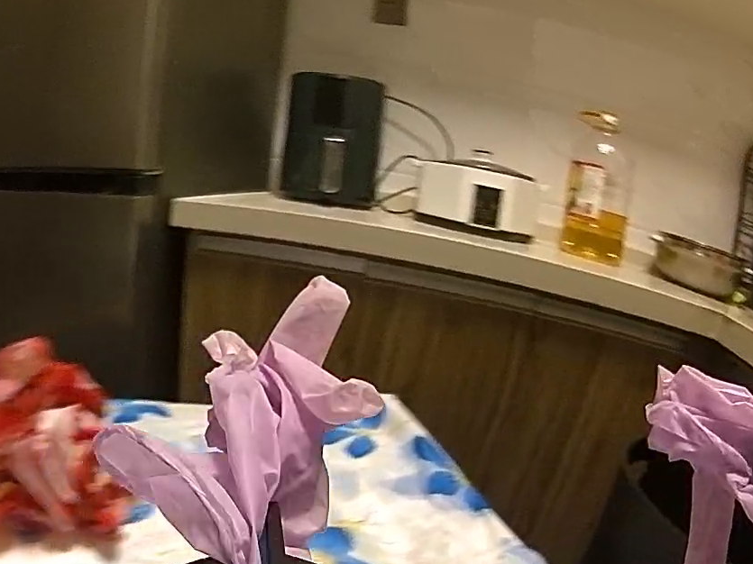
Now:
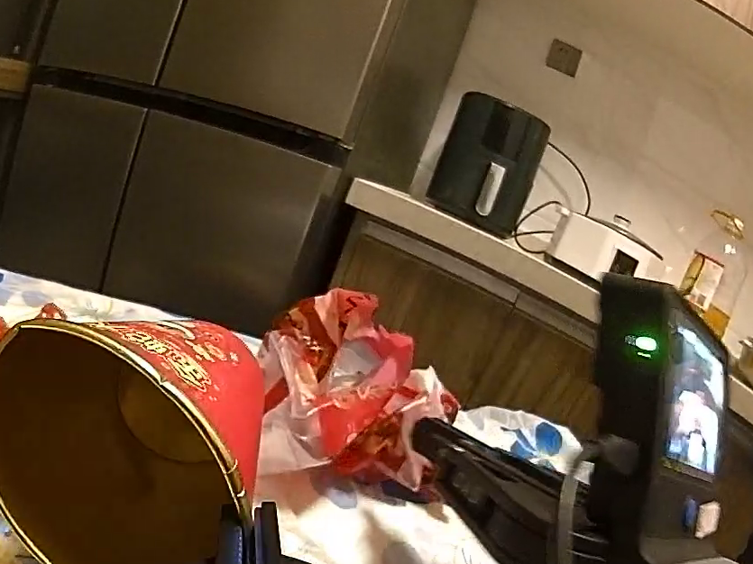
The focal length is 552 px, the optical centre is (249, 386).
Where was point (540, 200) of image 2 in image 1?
[393, 158]
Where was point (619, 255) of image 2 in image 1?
[480, 190]
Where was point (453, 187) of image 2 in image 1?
[299, 172]
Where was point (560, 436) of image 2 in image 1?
[387, 408]
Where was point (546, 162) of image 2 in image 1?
[396, 118]
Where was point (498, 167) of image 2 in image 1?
[336, 140]
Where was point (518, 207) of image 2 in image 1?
[369, 173]
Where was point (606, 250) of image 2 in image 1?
[464, 190]
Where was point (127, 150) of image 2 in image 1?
out of view
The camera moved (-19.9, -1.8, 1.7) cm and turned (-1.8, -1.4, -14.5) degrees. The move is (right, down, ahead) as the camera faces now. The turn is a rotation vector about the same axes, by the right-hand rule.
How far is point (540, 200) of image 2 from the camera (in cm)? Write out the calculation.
In image 1: (393, 158)
Lens distortion: too large to triangulate
Depth by eye ≈ 122.0 cm
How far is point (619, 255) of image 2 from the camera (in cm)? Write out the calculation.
In image 1: (480, 190)
Lens distortion: too large to triangulate
Depth by eye ≈ 92.9 cm
